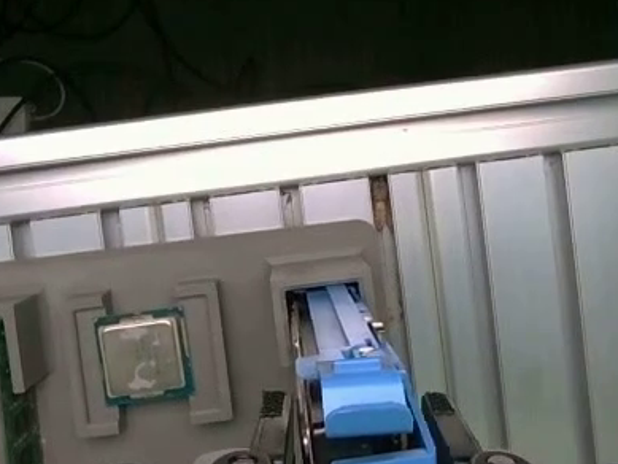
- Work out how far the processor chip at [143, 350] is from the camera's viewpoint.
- 25.7 centimeters.
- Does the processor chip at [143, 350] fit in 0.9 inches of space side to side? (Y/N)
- N.
